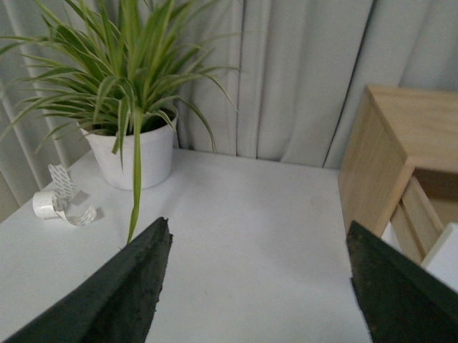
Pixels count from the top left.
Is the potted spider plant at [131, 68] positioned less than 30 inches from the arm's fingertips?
yep
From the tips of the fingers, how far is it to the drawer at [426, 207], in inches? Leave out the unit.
10.0
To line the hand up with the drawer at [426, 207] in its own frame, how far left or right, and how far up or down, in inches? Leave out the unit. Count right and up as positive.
7.2, -3.9
